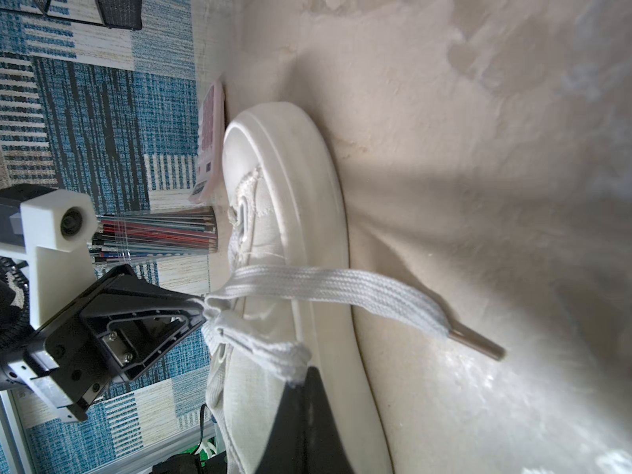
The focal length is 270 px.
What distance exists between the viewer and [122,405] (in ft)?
2.10

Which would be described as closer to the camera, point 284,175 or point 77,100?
point 284,175

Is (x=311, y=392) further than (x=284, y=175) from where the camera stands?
No

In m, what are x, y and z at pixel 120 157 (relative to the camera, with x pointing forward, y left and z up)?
(0.505, 0.386, 0.147)

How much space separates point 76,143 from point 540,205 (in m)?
0.65

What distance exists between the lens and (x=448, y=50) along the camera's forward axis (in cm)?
9.6

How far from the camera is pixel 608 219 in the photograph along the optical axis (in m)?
0.07

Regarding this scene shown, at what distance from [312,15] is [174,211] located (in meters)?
0.39

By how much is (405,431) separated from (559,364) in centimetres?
8.4

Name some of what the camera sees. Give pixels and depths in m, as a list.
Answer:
- pink calculator [209,139]: 0.337 m

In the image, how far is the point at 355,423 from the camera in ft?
0.44

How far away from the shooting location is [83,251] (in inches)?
7.59

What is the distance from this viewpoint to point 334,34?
0.14m

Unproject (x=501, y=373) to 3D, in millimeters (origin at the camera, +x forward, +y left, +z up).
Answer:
(96, -64, -44)

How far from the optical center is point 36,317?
0.559ft

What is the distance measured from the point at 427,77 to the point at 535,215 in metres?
0.06

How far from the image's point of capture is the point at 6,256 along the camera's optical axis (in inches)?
6.29

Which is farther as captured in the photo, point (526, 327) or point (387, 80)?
point (387, 80)
